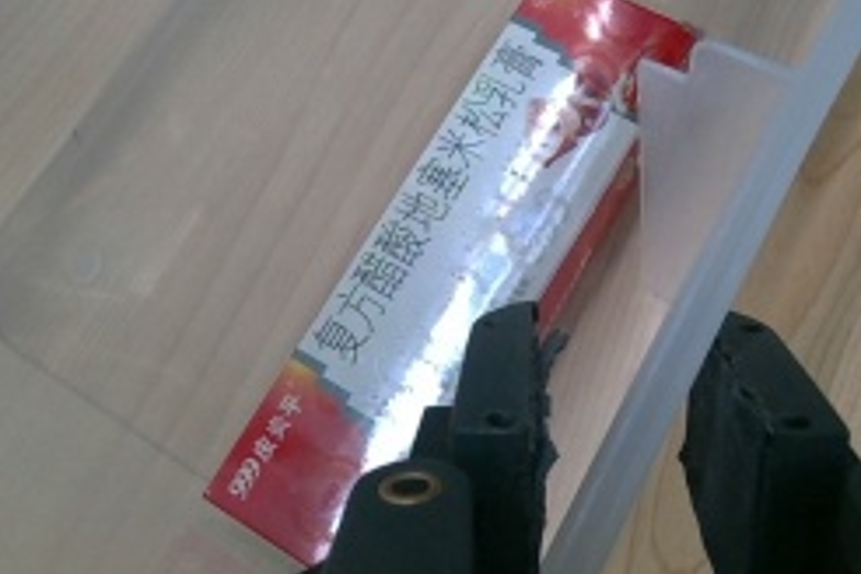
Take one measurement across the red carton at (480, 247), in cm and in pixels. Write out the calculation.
Real size ≈ 14.4 cm
Opposite edges: (287, 548), (636, 6)
Size in the image = √((636 - 287)² + (548 - 6)²) = 645 px
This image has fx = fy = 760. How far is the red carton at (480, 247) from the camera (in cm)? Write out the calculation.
Distance from the camera = focal length × real size / size in the image = 760 × 14.4 / 645 = 17.0 cm
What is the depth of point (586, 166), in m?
0.172
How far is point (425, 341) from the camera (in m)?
0.165
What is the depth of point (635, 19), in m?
0.177
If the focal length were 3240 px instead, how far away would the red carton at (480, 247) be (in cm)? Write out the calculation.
Distance from the camera = focal length × real size / size in the image = 3240 × 14.4 / 645 = 72.3 cm
